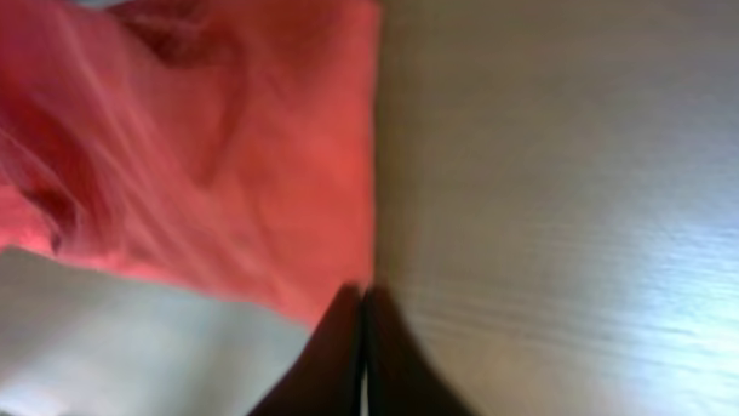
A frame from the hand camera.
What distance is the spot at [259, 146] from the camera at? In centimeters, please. 19.7 centimeters.
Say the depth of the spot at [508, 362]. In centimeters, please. 21.0 centimeters.
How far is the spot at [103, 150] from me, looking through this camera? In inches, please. 9.0 inches.
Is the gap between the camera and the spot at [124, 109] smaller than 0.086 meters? No.
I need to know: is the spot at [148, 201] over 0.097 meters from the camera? Yes.
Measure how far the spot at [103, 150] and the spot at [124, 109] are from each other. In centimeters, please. 3.8 centimeters.
